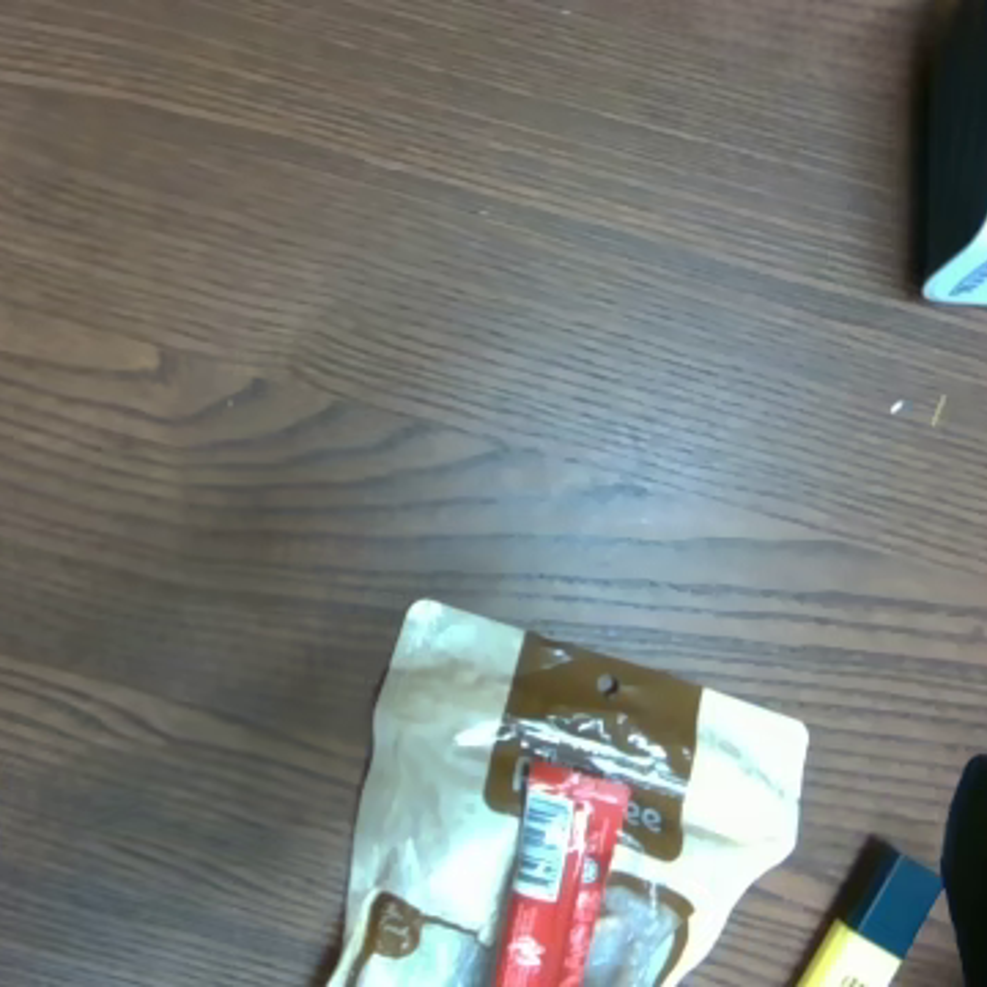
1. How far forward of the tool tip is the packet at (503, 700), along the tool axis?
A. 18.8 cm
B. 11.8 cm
A
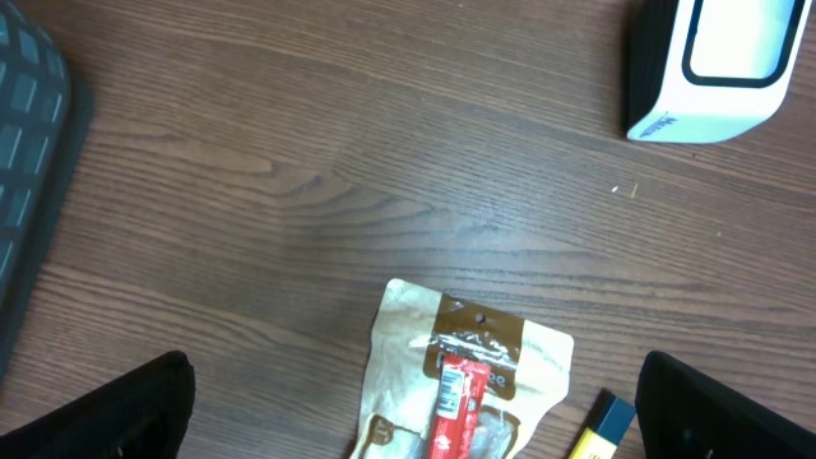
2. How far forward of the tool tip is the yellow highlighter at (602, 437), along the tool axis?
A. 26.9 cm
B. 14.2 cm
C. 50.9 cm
B
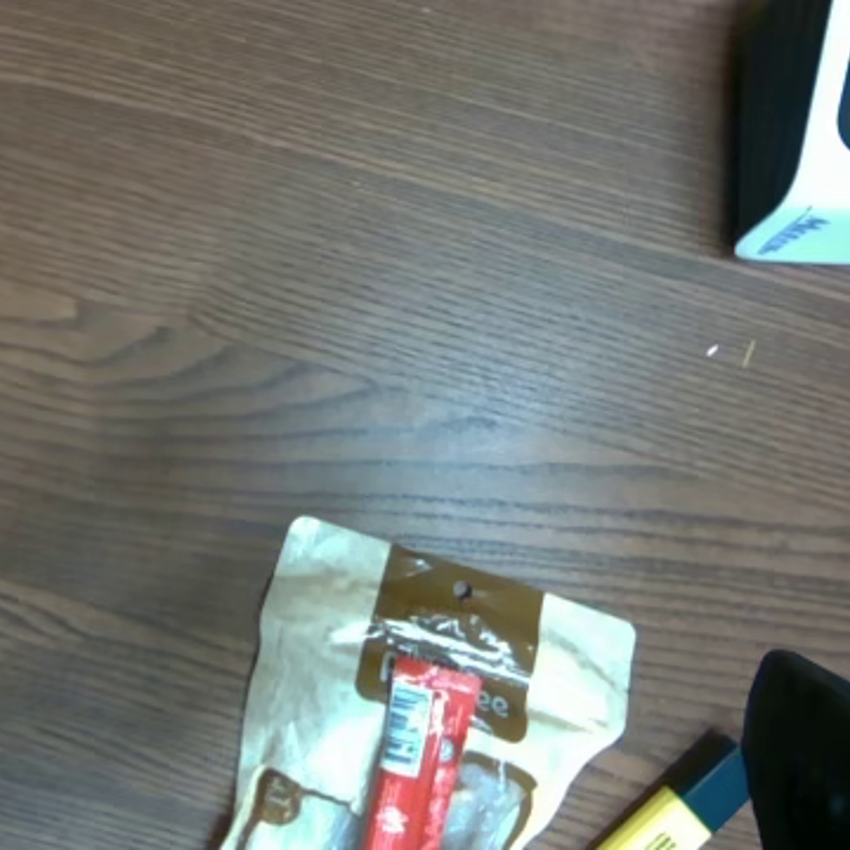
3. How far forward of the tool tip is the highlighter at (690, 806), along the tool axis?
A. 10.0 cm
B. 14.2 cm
B
